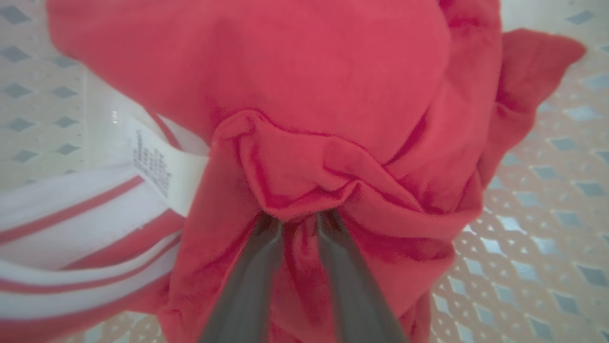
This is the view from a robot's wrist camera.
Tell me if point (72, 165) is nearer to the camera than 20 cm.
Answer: Yes
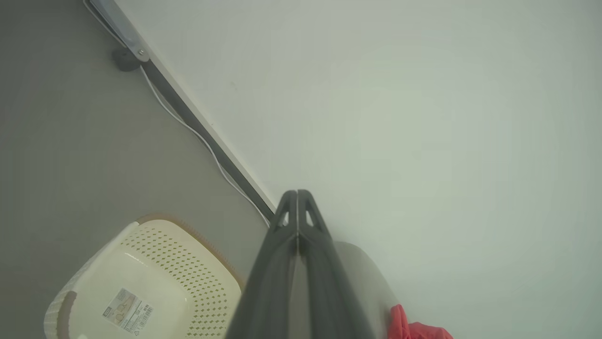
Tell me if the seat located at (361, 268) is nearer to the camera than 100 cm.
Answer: Yes
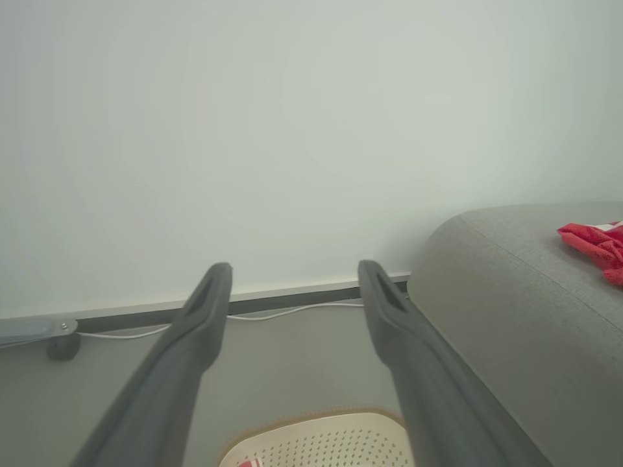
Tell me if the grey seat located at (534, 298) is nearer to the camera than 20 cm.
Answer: No
